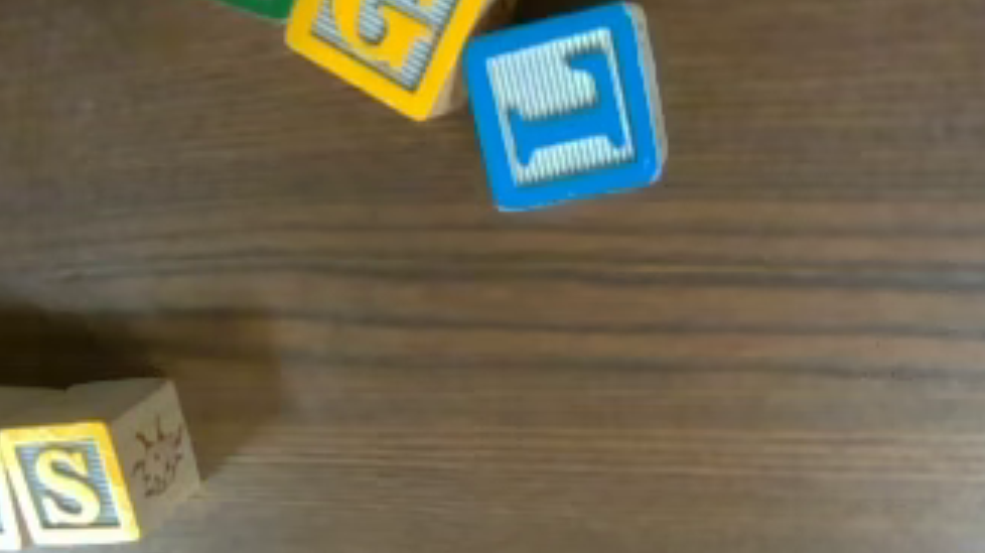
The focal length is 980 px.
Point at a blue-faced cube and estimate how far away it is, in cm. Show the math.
Pixel: (566, 104)
Edge pixels: (548, 18), (582, 196)
Apparent span = sqrt((582 - 548)^2 + (196 - 18)^2) = 181 px
Physical span: about 3.0 cm
Depth = focal length * physical span / apparent span = 980 * 3.0 / 181 = 16.2 cm
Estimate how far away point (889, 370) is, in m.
0.20
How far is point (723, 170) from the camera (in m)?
0.20
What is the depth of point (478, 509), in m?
0.24
